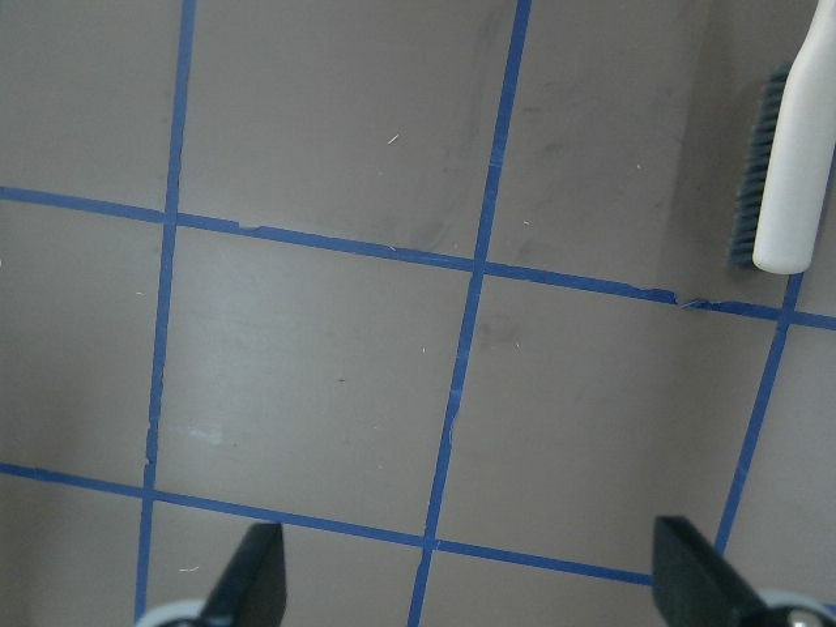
- tool tip to the brush handle at pixel x=805, y=131: 36cm
